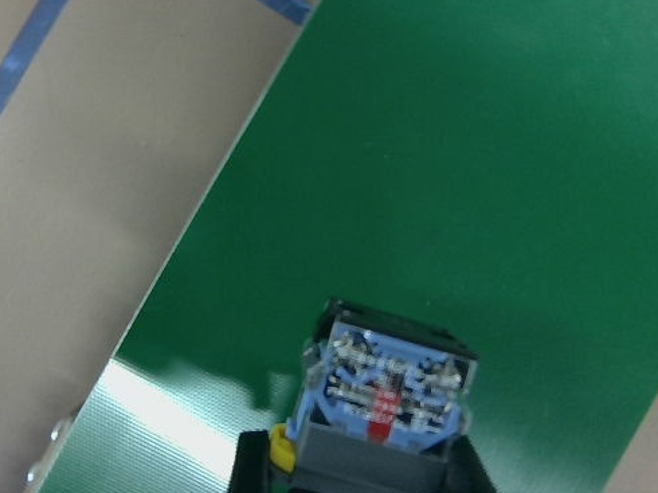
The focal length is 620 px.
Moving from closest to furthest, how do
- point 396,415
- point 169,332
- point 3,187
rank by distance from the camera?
point 396,415 → point 169,332 → point 3,187

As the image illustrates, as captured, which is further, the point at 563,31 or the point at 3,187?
the point at 3,187

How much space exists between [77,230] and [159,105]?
0.061 metres

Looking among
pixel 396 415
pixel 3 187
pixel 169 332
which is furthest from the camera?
pixel 3 187

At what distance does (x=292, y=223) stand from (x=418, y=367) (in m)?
0.065

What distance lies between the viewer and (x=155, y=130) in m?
0.250

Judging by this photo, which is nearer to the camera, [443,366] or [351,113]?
[443,366]

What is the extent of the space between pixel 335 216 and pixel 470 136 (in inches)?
1.87

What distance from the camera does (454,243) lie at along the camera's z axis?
7.38 inches

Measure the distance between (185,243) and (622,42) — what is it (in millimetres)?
145

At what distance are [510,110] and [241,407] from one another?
0.394 ft

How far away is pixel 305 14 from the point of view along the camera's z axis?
0.254m

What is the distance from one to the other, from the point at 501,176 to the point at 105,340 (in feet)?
0.545

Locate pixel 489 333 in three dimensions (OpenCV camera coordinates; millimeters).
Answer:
(48, 26, 188)

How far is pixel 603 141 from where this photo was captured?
0.628 feet

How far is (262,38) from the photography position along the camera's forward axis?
0.831 ft

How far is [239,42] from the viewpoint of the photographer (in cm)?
25.2

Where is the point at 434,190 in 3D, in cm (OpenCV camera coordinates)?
(3.1, -1.7, 18.7)

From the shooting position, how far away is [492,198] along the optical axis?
7.44 inches

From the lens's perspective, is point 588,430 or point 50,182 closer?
point 588,430

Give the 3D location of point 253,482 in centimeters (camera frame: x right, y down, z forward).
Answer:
(-1.6, 4.9, 12.9)

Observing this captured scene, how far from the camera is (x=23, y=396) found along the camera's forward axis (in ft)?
0.814

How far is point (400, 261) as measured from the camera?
18.6 cm
